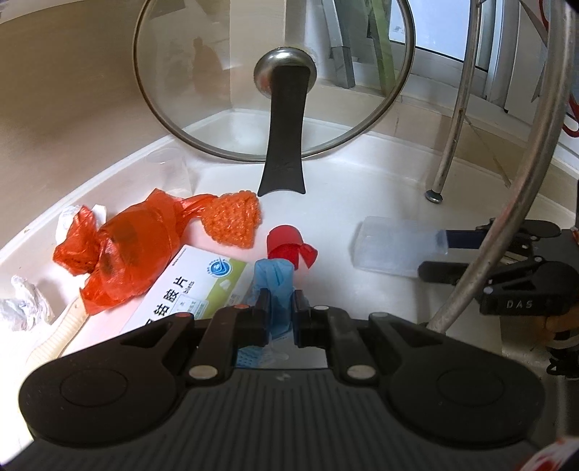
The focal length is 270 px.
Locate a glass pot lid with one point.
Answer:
(275,83)

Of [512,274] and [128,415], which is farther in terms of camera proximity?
[512,274]

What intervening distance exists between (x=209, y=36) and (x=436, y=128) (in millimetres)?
369

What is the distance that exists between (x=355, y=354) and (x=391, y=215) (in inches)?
10.75

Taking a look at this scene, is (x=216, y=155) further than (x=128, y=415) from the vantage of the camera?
Yes

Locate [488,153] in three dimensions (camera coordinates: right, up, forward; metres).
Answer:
(0.307, 0.114, 0.304)

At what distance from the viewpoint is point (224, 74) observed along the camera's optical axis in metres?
0.393

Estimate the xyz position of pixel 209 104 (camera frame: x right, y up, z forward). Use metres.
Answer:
(-0.117, 0.200, 0.388)

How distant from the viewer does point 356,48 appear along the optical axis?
338mm

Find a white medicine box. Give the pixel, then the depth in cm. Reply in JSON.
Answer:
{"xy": [192, 286], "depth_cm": 18.8}

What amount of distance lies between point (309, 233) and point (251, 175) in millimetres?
141

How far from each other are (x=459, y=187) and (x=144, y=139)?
17.84 inches

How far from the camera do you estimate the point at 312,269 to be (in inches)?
9.50

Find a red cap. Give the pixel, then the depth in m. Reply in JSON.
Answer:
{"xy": [286, 243], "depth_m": 0.222}

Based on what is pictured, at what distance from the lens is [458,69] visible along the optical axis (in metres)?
0.361

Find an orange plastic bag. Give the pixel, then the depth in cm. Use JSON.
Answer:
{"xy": [123, 250], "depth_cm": 16.5}

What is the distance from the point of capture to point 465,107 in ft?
0.840

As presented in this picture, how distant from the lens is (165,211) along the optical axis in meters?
0.218

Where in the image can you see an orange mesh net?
(235, 221)

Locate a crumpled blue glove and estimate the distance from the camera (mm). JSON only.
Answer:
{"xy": [273, 275], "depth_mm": 159}

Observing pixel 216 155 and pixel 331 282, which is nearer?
pixel 331 282

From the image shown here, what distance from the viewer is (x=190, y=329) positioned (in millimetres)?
85

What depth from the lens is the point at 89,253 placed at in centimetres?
15.1
